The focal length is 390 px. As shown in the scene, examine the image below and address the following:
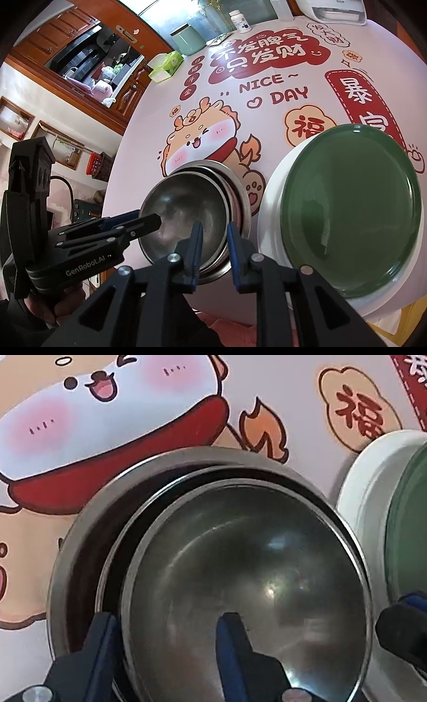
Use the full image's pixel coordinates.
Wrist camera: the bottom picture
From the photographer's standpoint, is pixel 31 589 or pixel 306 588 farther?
pixel 31 589

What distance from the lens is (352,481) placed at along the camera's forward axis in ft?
0.786

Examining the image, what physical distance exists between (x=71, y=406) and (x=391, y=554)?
0.215 m

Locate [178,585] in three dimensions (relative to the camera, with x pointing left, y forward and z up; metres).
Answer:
(0.014, 0.152, -0.023)

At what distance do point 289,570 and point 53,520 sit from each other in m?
0.129

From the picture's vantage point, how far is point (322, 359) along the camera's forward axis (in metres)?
0.290

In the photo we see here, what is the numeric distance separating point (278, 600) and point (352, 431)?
0.172 meters

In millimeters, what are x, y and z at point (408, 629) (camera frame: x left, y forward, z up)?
(-73, 127, -37)

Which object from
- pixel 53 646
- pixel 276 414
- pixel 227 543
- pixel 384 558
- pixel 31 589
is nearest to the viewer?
pixel 53 646

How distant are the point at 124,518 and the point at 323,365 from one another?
0.738 ft

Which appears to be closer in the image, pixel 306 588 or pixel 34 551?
pixel 306 588

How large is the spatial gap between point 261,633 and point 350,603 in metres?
0.042

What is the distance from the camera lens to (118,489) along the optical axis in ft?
0.528

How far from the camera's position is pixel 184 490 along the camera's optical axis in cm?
15.6

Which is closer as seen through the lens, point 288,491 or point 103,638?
point 103,638

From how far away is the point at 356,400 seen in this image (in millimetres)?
288

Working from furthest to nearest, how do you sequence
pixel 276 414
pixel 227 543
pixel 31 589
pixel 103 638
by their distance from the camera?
pixel 276 414, pixel 31 589, pixel 227 543, pixel 103 638

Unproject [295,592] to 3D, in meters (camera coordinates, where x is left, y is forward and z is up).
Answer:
(-0.037, 0.168, -0.028)

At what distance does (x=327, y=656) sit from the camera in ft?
0.521

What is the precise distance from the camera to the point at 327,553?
0.549 feet

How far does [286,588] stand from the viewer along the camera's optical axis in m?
0.168

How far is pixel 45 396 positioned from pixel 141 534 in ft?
0.449

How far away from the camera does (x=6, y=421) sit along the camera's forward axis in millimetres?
207
